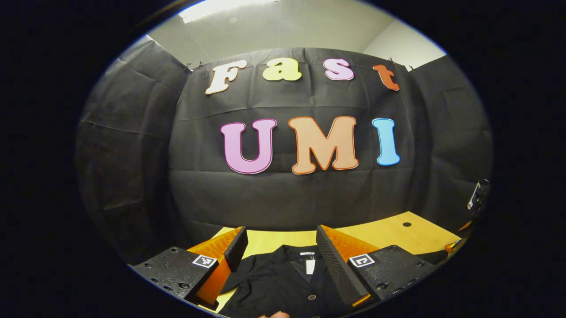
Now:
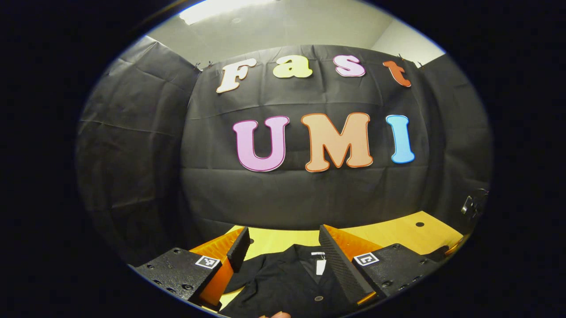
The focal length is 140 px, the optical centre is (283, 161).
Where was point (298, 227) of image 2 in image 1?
[287, 228]
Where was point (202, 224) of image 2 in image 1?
[191, 226]
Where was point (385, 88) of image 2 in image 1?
[373, 91]
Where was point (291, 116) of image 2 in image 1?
[278, 119]
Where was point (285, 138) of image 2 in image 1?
[272, 141]
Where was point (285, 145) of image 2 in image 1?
[272, 148]
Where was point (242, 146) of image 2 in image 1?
[229, 148]
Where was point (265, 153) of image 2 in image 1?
[252, 155]
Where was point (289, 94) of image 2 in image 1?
[277, 97]
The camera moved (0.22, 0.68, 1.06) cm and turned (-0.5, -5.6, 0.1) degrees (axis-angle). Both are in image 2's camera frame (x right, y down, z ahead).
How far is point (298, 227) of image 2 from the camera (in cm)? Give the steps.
Same point in image 1: (287, 228)
Lens distortion: too large to triangulate
Depth by eye ≈ 61.6 cm
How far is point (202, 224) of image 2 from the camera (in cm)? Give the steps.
Same point in image 1: (191, 226)
Lens distortion: too large to triangulate
Depth by eye ≈ 70.0 cm
